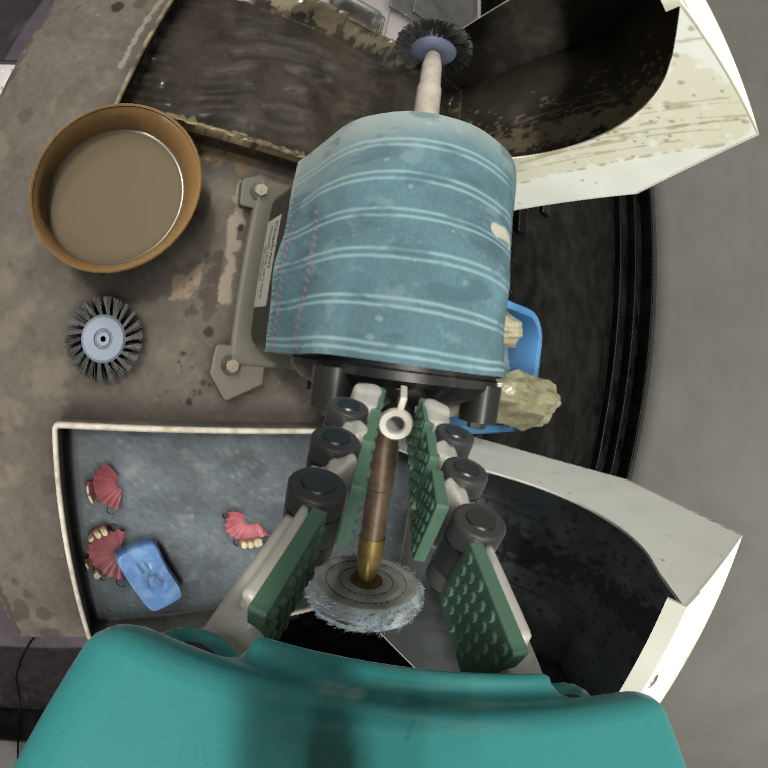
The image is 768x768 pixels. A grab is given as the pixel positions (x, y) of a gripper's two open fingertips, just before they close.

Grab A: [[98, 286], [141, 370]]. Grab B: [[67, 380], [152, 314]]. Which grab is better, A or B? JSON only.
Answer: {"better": "B", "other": "blocked"}

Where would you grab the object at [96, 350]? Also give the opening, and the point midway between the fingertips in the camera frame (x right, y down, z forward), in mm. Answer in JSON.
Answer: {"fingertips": [[56, 360], [151, 315]], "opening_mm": 83, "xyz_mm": [-206, -34, 231]}

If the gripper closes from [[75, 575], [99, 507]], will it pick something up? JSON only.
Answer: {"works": false, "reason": "slips"}

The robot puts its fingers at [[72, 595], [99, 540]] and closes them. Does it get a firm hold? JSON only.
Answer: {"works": false, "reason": "blocked"}

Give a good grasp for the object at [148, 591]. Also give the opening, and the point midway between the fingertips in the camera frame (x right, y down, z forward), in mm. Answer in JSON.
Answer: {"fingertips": [[118, 594], [163, 527]], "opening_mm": 83, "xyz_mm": [-205, 150, 256]}

